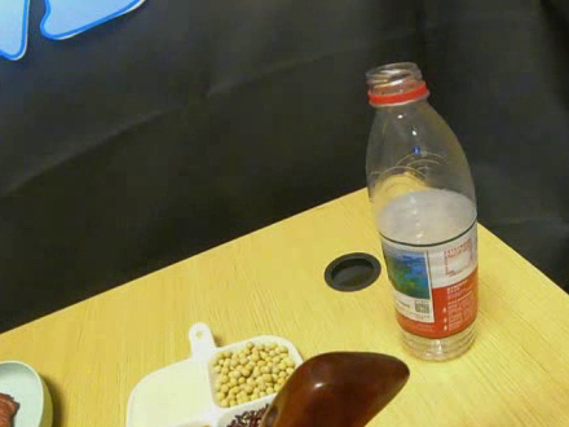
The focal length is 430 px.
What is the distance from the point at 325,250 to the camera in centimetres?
43.8

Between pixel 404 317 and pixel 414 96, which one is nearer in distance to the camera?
pixel 414 96

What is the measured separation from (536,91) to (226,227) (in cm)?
50.6

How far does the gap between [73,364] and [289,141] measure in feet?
1.391

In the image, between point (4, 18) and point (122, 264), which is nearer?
point (4, 18)

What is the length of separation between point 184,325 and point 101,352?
103 millimetres

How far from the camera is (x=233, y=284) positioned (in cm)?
43.2

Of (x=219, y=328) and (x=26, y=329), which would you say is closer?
(x=219, y=328)

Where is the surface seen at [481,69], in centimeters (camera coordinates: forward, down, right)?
(51.2, -23.8, 27.7)

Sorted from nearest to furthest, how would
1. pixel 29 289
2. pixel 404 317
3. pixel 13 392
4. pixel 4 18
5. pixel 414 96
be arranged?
1. pixel 414 96
2. pixel 404 317
3. pixel 13 392
4. pixel 4 18
5. pixel 29 289

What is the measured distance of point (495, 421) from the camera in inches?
8.25

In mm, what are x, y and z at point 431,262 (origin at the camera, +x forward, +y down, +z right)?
(218, 29, 81)

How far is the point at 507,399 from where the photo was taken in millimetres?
220

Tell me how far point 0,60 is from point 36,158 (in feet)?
0.568

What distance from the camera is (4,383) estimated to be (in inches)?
14.08

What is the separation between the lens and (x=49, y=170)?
0.509 metres

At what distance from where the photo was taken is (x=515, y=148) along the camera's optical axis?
539 mm

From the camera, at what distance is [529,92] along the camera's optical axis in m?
0.495

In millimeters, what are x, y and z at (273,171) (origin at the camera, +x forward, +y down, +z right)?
(587, -68, -15)

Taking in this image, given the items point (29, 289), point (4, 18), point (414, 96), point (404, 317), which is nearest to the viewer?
point (414, 96)

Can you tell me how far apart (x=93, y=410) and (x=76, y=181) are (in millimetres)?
350

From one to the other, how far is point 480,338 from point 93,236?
51.8cm

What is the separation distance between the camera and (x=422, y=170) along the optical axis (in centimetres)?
19.8
